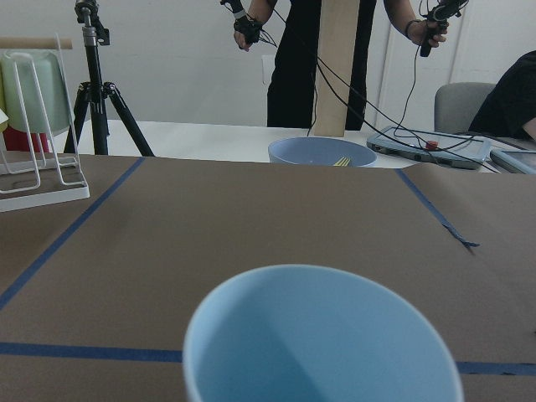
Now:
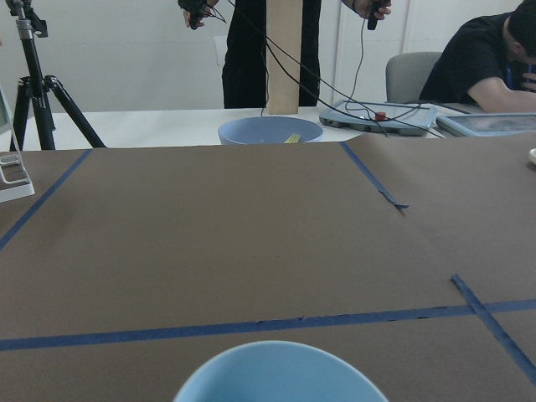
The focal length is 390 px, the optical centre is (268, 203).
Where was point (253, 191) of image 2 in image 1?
[308, 213]
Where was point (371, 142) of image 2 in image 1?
[429, 172]
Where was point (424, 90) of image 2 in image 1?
[474, 122]
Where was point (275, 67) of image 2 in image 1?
[324, 88]
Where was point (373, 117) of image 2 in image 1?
[423, 146]
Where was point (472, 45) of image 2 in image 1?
[531, 79]
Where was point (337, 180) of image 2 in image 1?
[396, 209]
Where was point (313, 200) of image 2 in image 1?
[373, 229]
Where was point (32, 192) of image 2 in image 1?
[87, 195]
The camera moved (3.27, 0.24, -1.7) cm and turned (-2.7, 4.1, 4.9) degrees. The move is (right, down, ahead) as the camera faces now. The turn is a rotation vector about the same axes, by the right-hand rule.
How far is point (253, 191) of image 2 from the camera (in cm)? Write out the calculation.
Match in image 1: (308, 213)
Lens distortion: small
Corrected for the turn = (308, 213) rotated by (2.7, -4.1, -4.9) degrees = (280, 192)
Shift in x = 280 − 253 = 27 px
Pixels from centre = 280 − 268 = 12 px
Depth = (focal length × move right − pixels from centre × move ahead) / shift = (390 × 3.27 − 12 × (-1.7)) / 27 = (1275.3 − (-20.4)) / 27 = 1295.7 / 27 = 48.0 cm
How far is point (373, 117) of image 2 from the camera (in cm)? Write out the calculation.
Match in image 1: (423, 146)
Lens distortion: small
Corrected for the turn = (423, 146) rotated by (2.7, -4.1, -4.9) degrees = (387, 117)
Shift in x = 387 − 373 = 14 px
Pixels from centre = 387 − 268 = 119 px
Depth = (focal length × move right − pixels from centre × move ahead) / shift = (390 × 3.27 − 119 × (-1.7)) / 14 = (1275.3 − (-202.3)) / 14 = 1477.6 / 14 = 105.5 cm
